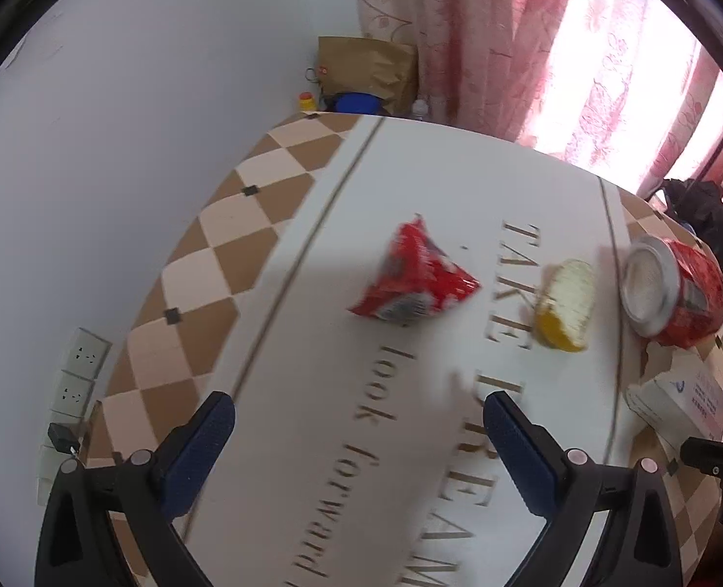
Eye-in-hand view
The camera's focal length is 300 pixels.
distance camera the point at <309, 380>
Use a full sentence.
Relative to the camera, the point at <309, 380> sits at a depth of 6.1 in.
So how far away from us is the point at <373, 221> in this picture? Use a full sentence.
From where the picture was taken, the point at <373, 221> is about 7.8 in away.
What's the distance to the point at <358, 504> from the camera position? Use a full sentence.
The point at <358, 504> lies at roughly 4.8 in from the camera.
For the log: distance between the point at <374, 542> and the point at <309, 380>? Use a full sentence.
Going straight from the point at <374, 542> to the point at <309, 380> covers 3.8 in.
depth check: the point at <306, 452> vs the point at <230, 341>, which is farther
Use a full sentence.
Of the point at <306, 452> and the point at <230, 341>, the more distant from the viewpoint is the point at <230, 341>.
